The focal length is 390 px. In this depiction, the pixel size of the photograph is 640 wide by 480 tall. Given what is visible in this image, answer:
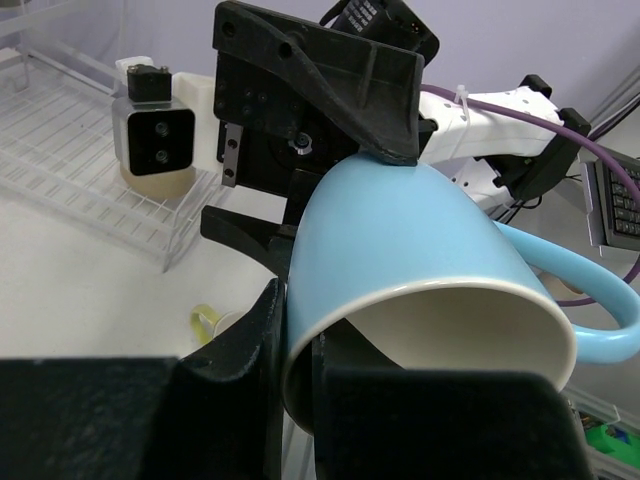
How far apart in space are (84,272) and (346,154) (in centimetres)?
45.6

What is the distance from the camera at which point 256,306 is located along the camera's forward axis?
0.114 m

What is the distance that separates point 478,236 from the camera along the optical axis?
0.108m

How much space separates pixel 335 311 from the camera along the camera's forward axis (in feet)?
0.310

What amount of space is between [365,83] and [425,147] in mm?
197

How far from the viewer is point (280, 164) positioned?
0.253 meters

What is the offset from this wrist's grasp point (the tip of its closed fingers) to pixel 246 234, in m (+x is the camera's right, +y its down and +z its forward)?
(-0.038, -0.023, 0.090)

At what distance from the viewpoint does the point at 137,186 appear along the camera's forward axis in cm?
60.2

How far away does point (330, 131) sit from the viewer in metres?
0.236

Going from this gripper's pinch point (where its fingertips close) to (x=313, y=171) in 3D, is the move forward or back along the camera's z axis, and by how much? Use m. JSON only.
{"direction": "forward", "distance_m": 0.096}

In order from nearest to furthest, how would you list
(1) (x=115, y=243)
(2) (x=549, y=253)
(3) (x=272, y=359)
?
(3) (x=272, y=359), (2) (x=549, y=253), (1) (x=115, y=243)

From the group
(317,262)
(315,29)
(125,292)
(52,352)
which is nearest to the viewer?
(317,262)

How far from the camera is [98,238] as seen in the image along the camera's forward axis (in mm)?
574

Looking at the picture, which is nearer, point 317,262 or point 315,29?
point 317,262

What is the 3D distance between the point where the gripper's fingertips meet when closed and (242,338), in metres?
0.060

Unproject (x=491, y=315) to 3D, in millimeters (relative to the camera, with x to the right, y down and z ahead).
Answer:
(61, 26, 138)

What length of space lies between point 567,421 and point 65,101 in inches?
34.81

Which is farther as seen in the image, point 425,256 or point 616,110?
point 616,110

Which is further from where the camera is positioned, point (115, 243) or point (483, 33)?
point (483, 33)

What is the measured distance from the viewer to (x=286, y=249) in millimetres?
233

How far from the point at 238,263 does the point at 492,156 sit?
41.6 cm

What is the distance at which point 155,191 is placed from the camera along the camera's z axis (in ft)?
1.976

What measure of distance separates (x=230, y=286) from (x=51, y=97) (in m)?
0.491

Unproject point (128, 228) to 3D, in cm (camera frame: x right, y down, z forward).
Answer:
(-29.6, -2.2, 60.7)

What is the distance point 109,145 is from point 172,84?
1.790ft

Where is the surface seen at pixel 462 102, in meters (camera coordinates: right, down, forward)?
(0.141, -0.137, 0.380)

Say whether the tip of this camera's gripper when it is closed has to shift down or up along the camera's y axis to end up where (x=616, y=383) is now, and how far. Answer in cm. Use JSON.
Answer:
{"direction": "down", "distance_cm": 29.3}
